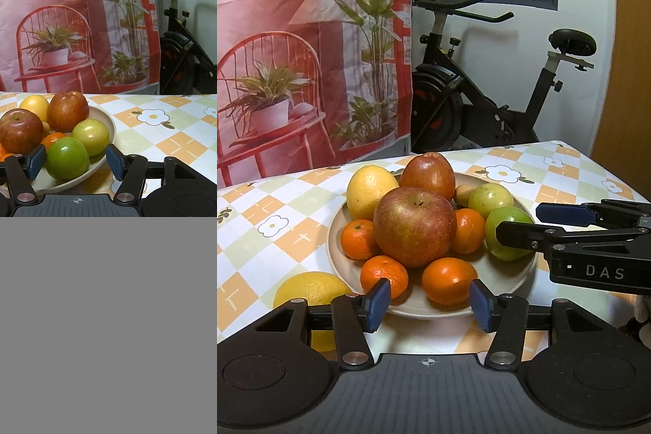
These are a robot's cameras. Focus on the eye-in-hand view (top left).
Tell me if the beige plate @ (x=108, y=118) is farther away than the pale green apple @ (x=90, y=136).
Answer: Yes
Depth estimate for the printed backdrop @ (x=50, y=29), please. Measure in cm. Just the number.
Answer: 77.5
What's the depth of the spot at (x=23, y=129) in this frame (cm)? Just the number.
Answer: 17.7
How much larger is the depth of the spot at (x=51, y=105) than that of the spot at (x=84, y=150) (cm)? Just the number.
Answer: 8.2
